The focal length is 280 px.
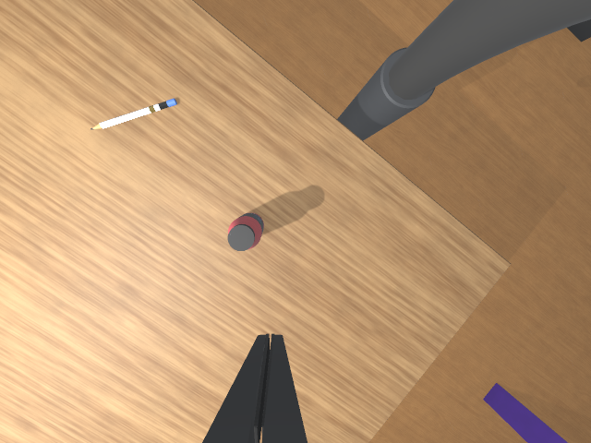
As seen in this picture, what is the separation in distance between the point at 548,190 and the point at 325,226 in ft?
4.85

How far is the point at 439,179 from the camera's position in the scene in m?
1.31

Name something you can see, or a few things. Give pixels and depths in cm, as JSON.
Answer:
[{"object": "bottle", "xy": [245, 233], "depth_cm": 31.9}, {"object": "pencil", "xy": [136, 113], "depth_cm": 41.5}]

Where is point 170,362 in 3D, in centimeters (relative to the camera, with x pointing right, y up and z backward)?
(-20.6, -23.2, -46.3)

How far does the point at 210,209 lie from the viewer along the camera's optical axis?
1.460 feet

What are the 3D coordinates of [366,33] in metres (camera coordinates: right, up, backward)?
(0.307, 0.818, -1.223)

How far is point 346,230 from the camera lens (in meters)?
0.47

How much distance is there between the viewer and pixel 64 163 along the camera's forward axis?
0.42m

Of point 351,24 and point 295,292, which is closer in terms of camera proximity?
point 295,292

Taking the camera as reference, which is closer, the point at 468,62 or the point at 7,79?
the point at 468,62

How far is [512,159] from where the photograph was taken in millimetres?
1326

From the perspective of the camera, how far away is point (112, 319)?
449 millimetres

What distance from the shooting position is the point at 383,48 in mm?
1234

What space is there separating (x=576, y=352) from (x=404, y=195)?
1.75m

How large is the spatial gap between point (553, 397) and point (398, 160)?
149.0 centimetres

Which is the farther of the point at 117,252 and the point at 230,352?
the point at 230,352

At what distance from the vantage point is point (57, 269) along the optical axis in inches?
17.17

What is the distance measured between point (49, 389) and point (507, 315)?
1.74m
